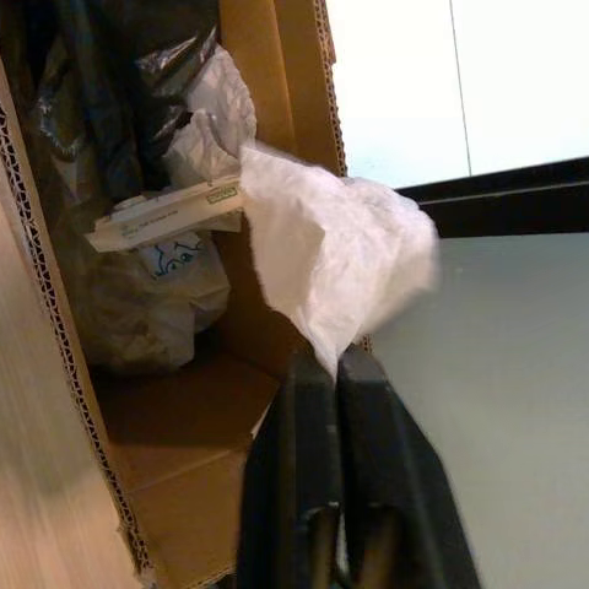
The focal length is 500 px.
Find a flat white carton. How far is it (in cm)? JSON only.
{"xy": [157, 210], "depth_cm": 35.3}
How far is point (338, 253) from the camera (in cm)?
10.0
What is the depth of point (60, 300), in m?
0.190
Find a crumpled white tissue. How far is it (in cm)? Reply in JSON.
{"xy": [336, 252], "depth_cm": 10.0}
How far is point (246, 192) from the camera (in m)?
0.120
